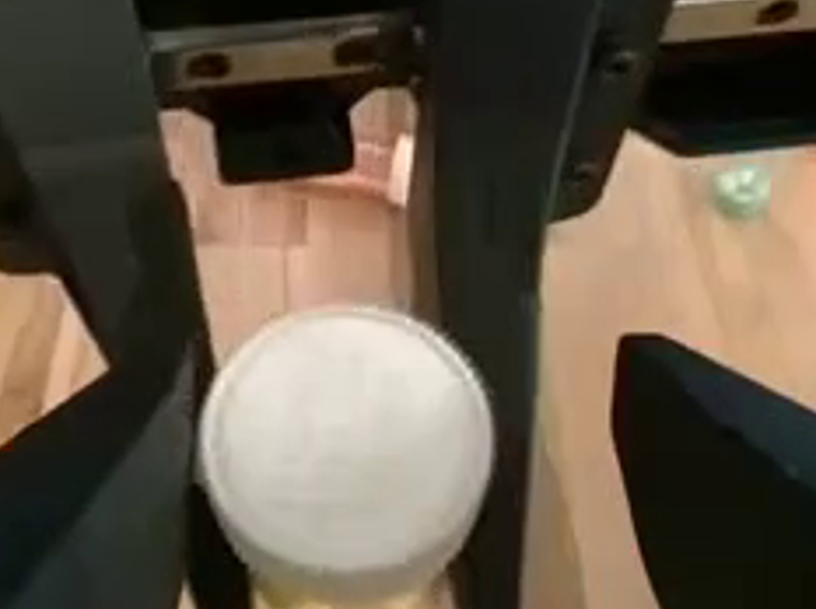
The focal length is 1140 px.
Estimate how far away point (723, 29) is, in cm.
16.3
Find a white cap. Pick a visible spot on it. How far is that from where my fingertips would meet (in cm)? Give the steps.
Where the fingertips would meet: at (426, 380), depth ≈ 10.9 cm
White cap: at (344, 414), depth ≈ 10.0 cm
Forward = object depth - fingertip depth = 10.0 - 10.9 = -0.9 cm
Right of the fingertips ≈ -0.8 cm
Down from the fingertips ≈ 0.1 cm
Total distance = √(forward² + right² + down²) = √((-0.9)² + (-0.8)² + 0.1²) = 1.2 cm
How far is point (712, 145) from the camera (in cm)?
17.8
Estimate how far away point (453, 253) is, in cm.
13.3
